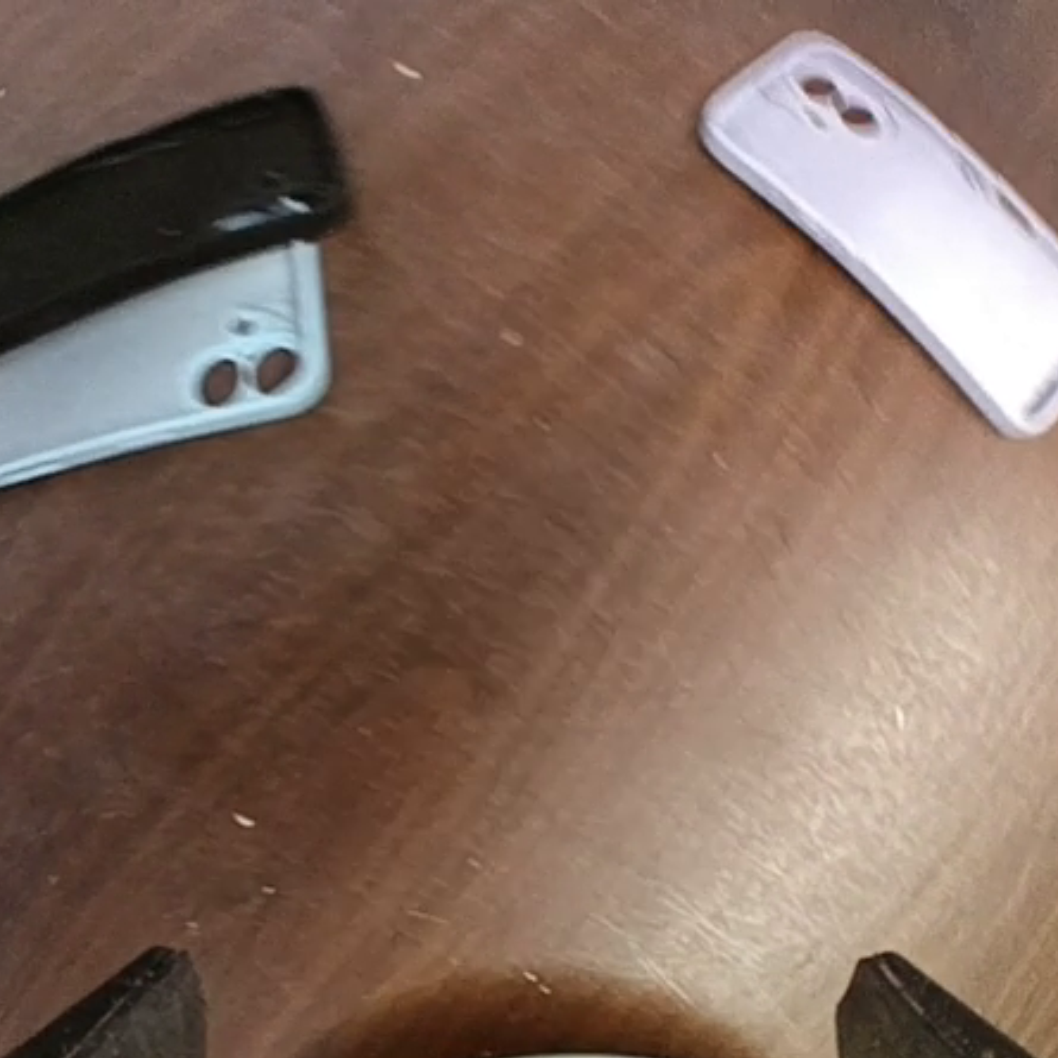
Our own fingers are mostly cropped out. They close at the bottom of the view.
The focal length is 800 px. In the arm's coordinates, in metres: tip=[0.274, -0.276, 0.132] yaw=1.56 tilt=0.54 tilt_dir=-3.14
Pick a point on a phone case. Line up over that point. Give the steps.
Phone case: pixel (814, 129)
Where the gripper would land: (526, 836)
Offset right in the picture ≈ 0.101 m
Offset up in the picture ≈ 0.230 m
Picture right, in the arm's axes = (cos(yaw), sin(yaw)) = (cos(1.56), sin(1.56)) = (0.011, 1.000)
Picture up, in the arm's axes = (-sin(yaw), cos(yaw)) = (-1.000, 0.011)
Move = offset right * picture right + offset up * picture up = 0.101 * (0.011, 1.000) + 0.230 * (-1.000, 0.011) = (-0.229, 0.104) m
New position = tip + move = (0.274, -0.276) + (-0.229, 0.104) = (0.045, -0.172) m
Length of the move = sqrt((-0.229)^2 + 0.104^2) = 0.252 m
Lined up to begin with (within 0.02 m)? 0.252 >= 0.02, so no
